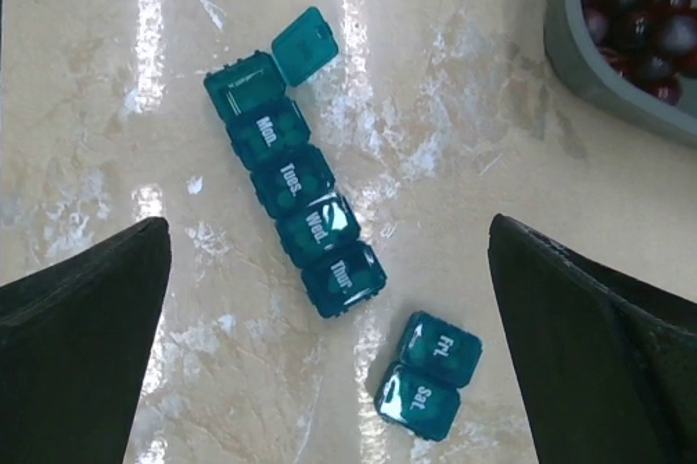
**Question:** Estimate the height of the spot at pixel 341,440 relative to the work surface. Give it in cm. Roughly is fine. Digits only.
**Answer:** 0

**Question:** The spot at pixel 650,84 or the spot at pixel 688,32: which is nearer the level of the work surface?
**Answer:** spot at pixel 650,84

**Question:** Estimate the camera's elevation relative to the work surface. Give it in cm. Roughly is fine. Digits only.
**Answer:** 31

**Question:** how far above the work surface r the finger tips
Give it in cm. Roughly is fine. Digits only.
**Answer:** 16

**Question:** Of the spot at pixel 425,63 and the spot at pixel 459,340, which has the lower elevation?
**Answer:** spot at pixel 425,63

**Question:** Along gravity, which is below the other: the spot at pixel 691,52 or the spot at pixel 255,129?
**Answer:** spot at pixel 255,129

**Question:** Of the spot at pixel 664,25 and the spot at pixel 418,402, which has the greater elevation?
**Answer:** spot at pixel 664,25

